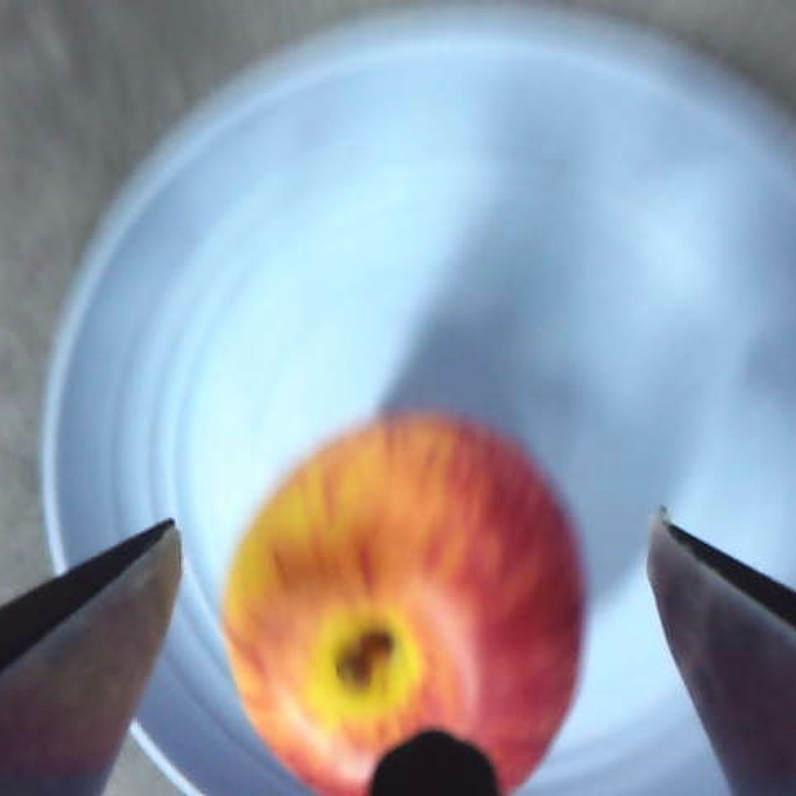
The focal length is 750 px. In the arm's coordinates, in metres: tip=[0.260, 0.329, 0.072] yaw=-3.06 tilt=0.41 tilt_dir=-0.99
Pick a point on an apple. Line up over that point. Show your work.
Apple: at (410, 597)
Going straight down, the gripper lands at: (422, 540)
Offset right in the image ~ -0.001 m
Offset up in the image ~ -0.009 m
Image right, in the arm's axes = (cos(yaw), sin(yaw)) = (cos(-3.06), sin(-3.06)) = (-0.997, -0.082)
Image up, in the arm's axes = (-sin(yaw), cos(yaw)) = (0.082, -0.997)
Move = offset right * image right + offset up * image up = -0.001 * (-0.997, -0.082) + (-0.009) * (0.082, -0.997) = (0.000, 0.009) m
Target = tip + move = (0.260, 0.329) + (0.000, 0.009) = (0.260, 0.338) m
Length of the move = sqrt(0.000**2 + 0.009**2) = 0.009 m
Lined up already (within 0.02 m)? 0.009 < 0.02, so yes
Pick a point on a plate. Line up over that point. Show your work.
Plate: at (543, 251)
Going straight down, the gripper lands at: (422, 540)
Offset right in the image ~ 0.019 m
Offset up in the image ~ 0.060 m
Image right, in the arm's axes = (cos(yaw), sin(yaw)) = (cos(-3.06), sin(-3.06)) = (-0.997, -0.082)
Image up, in the arm's axes = (-sin(yaw), cos(yaw)) = (0.082, -0.997)
Move = offset right * image right + offset up * image up = 0.019 * (-0.997, -0.082) + 0.060 * (0.082, -0.997) = (-0.014, -0.061) m
Target = tip + move = (0.260, 0.329) + (-0.014, -0.061) = (0.246, 0.268) m
Length of the move = sqrt((-0.014)**2 + (-0.061)**2) = 0.063 m
Lined up already (within 0.02 m)? 0.063 >= 0.02, so no
